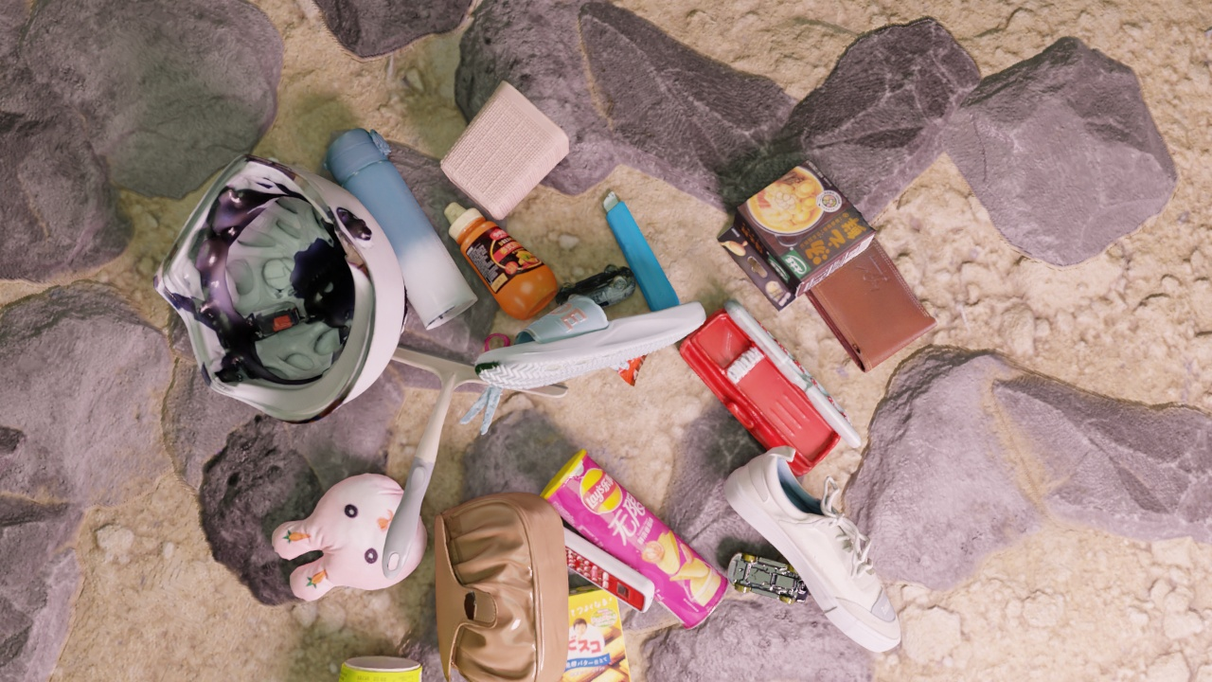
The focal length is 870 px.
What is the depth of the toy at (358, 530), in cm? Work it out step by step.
Edges: (290, 589), (422, 523)
True size ≈ 15.5 cm
Apparent size = √((422 − 290)² + (589 − 523)²) = 148 px
Distance from the camera = focal length × true size ÷ apparent size = 870 × 15.5 ÷ 148 = 91.1 cm
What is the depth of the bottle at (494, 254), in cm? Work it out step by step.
Edges: (445, 208), (544, 308)
True size ≈ 15.1 cm
Apparent size = √((544 − 445)² + (308 − 208)²) = 141 px
Distance from the camera = focal length × true size ÷ apparent size = 870 × 15.1 ÷ 141 = 93.2 cm
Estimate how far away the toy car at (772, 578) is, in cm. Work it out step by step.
Edges: (727, 568), (807, 589)
True size ≈ 9.0 cm
Apparent size = √((807 − 727)² + (589 − 568)²) = 83 px
Distance from the camera = focal length × true size ÷ apparent size = 870 × 9.0 ÷ 83 = 94.3 cm
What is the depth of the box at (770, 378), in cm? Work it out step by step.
Edges: (703, 323), (828, 454)
True size ≈ 19.2 cm
Apparent size = √((828 − 703)² + (454 − 323)²) = 181 px
Distance from the camera = focal length × true size ÷ apparent size = 870 × 19.2 ÷ 181 = 92.3 cm
